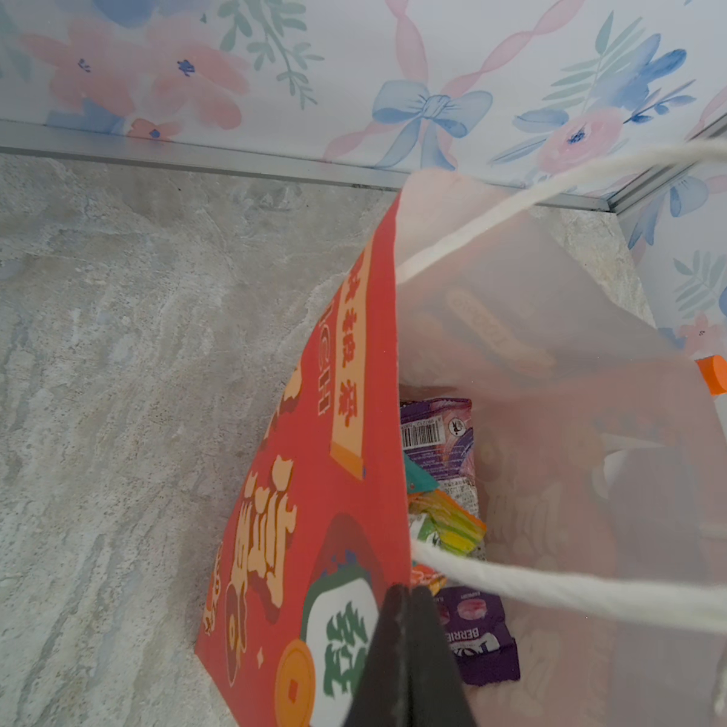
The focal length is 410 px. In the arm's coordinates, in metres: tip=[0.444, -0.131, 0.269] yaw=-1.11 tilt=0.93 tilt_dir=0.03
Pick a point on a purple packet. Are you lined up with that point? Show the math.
Purple packet: pixel (481, 642)
Where the gripper would land if it went straight down: (240, 557)
Offset right in the picture ≈ 0.117 m
Offset up in the picture ≈ -0.040 m
Picture right, in the arm's axes = (cos(yaw), sin(yaw)) = (cos(-1.11), sin(-1.11)) = (0.445, -0.896)
Picture up, in the arm's axes = (-sin(yaw), cos(yaw)) = (0.896, 0.445)
Move = offset right · picture right + offset up · picture up = 0.117 · (0.445, -0.896) + (-0.040) · (0.896, 0.445) = (0.016, -0.123) m
Target = tip + move = (0.444, -0.131) + (0.016, -0.123) = (0.460, -0.254) m
Distance to move = √(0.016² + (-0.123)²) = 0.124 m
Lined up (within 0.02 m)? 0.124 ≥ 0.02, so no
